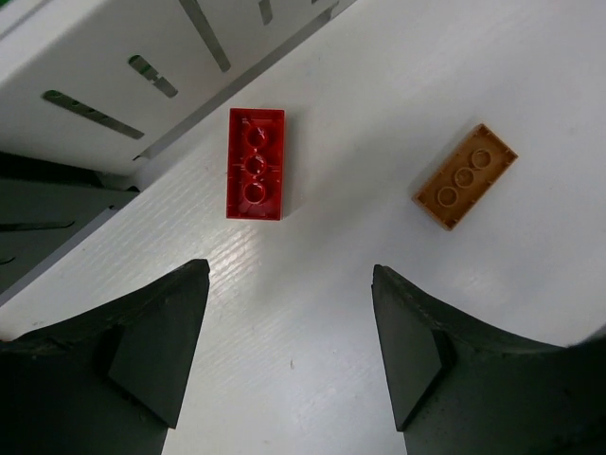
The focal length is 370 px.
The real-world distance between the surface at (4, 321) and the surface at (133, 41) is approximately 226 millimetres.
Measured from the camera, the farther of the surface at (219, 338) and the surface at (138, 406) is the surface at (219, 338).
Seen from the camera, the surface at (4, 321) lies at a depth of 254 millimetres.
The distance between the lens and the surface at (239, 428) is 255 millimetres.
